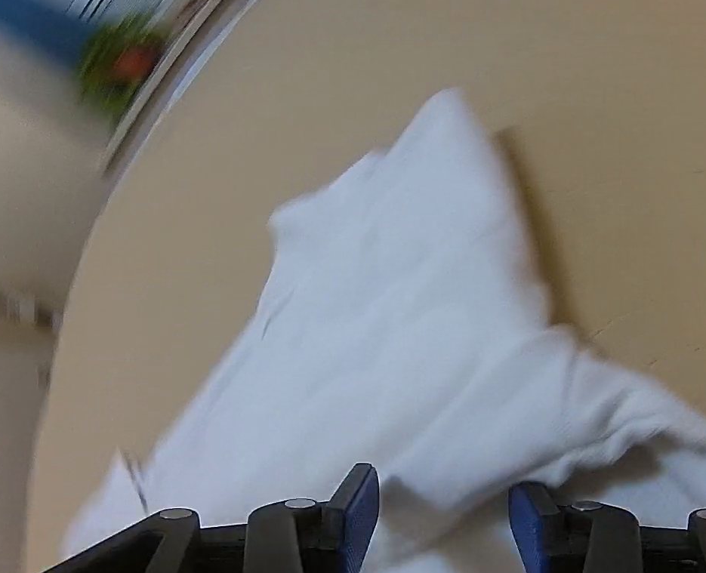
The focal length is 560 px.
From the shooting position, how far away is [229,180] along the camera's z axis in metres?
0.537

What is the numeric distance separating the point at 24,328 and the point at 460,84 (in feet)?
7.198

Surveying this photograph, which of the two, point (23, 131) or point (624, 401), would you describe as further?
point (23, 131)

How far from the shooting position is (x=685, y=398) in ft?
0.402

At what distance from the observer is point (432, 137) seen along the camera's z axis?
0.223 metres

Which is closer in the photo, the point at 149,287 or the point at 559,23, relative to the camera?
the point at 559,23

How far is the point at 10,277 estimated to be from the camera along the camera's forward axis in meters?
1.963

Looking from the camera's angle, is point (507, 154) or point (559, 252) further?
point (507, 154)

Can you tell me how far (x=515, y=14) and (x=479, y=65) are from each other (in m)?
0.041

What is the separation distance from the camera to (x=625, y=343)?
0.147 m

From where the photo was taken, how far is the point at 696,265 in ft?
0.465

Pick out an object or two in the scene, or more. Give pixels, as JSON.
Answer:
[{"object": "shirt", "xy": [390, 331]}]

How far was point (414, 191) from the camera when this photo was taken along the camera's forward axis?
0.216 m

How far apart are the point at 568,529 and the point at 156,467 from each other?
33.2 centimetres

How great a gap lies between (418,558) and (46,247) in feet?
7.214

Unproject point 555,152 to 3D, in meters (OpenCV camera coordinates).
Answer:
(0.077, -0.054, 0.208)

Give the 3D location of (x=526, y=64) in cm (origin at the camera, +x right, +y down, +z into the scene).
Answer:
(8.1, -11.1, 25.5)

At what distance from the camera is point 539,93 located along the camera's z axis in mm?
236
